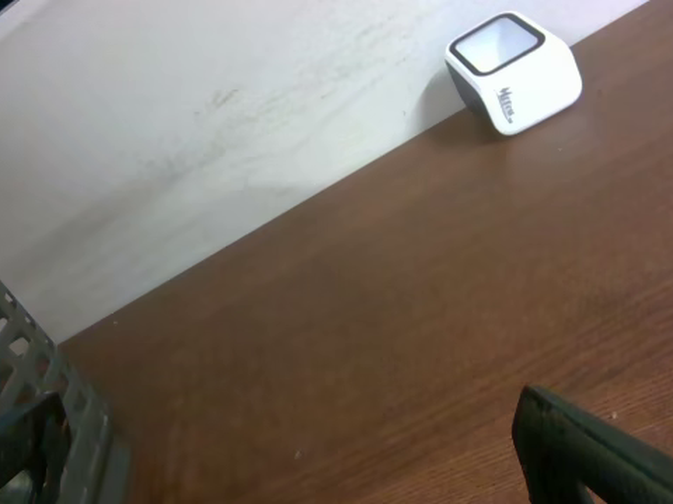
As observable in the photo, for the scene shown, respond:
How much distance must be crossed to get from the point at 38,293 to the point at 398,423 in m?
0.61

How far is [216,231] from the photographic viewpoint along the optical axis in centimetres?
64.4

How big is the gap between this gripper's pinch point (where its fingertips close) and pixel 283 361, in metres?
0.30

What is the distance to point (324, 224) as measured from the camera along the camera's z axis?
549mm

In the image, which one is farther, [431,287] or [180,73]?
[180,73]

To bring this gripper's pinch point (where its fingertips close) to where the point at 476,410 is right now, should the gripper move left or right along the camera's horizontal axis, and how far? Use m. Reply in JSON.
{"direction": "right", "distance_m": 0.090}

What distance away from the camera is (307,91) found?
0.57 m

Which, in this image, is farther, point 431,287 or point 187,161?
point 187,161

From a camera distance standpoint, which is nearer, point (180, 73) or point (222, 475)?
point (222, 475)

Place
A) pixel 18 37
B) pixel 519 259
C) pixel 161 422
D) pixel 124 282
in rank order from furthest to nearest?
pixel 124 282 > pixel 18 37 > pixel 161 422 > pixel 519 259

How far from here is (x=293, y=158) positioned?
61.1 cm

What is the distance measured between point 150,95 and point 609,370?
0.54 m

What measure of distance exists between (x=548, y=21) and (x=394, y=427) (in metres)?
0.54

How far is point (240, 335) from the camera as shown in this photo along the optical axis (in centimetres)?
45.1

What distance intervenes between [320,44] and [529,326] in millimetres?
413

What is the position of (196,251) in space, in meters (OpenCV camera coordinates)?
(-0.205, -0.001, 0.653)

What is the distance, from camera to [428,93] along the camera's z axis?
0.60m

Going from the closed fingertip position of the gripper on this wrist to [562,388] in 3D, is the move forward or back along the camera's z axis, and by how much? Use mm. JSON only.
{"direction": "forward", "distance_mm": 163}

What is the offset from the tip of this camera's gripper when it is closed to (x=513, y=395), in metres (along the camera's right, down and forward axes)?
(0.110, 0.048, 0.173)

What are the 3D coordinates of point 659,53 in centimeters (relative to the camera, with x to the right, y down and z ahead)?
(32.0, -19.8, 48.1)

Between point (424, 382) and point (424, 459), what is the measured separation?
53 millimetres

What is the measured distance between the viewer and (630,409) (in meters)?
0.23

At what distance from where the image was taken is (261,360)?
40.4 centimetres

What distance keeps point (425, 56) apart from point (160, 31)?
32.1 cm

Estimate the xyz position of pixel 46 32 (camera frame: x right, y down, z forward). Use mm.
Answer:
(-337, -256, 498)

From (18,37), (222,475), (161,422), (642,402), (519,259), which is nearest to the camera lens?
(642,402)

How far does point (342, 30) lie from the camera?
21.43 inches
